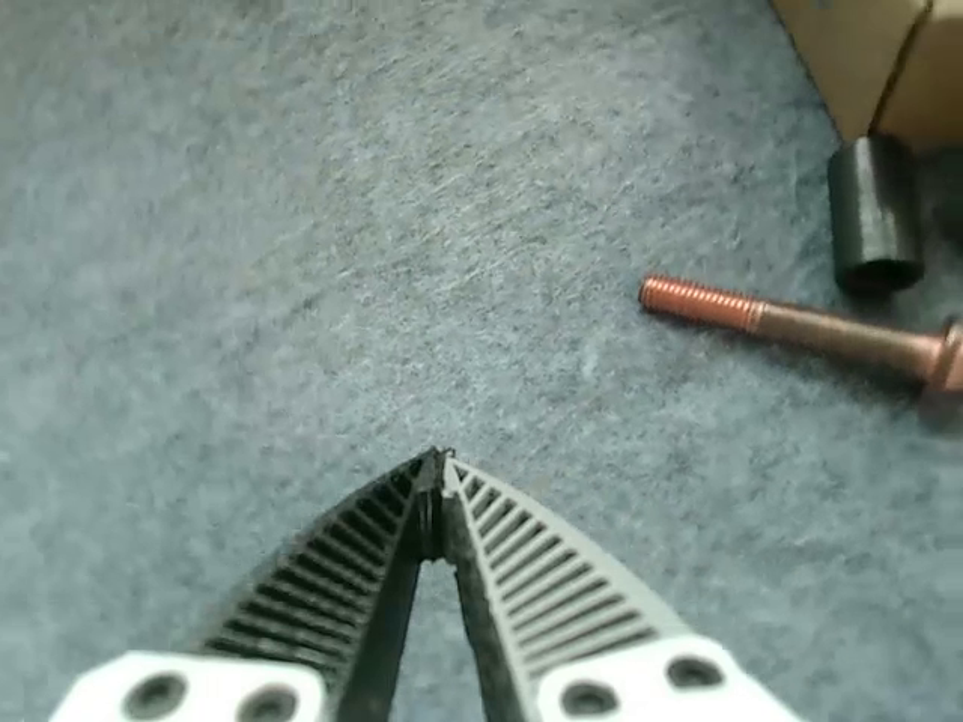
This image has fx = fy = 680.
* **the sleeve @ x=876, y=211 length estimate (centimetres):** 3.8
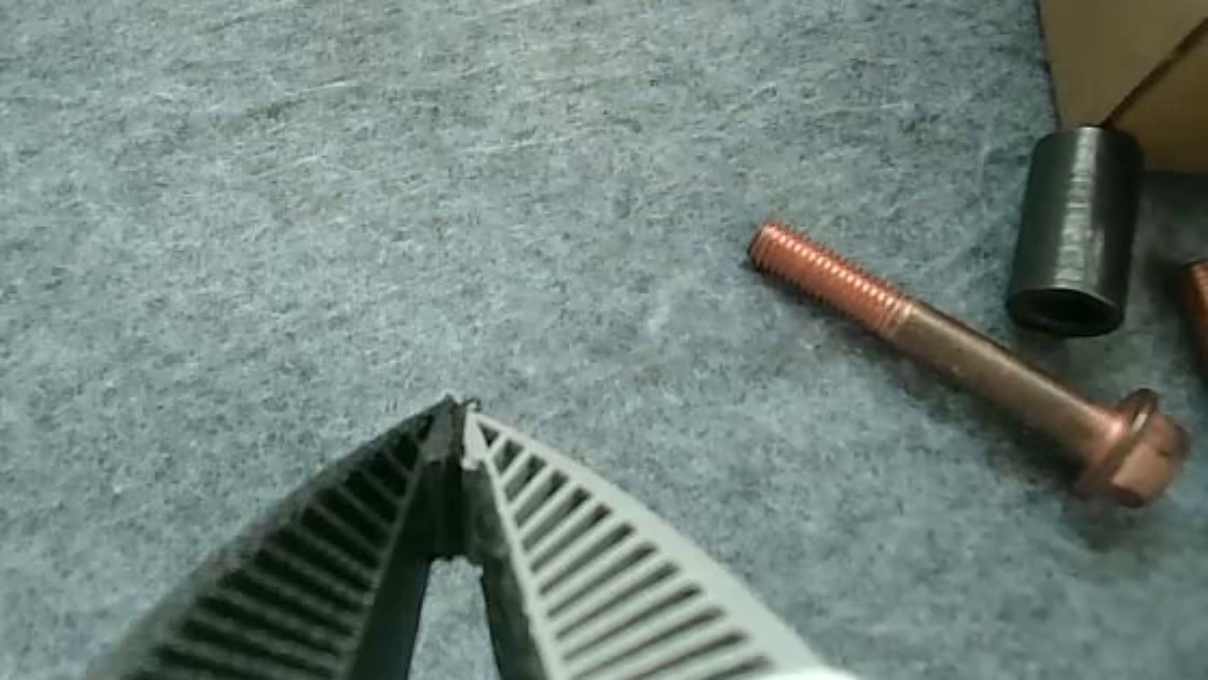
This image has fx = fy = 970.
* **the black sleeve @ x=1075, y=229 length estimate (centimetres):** 3.8
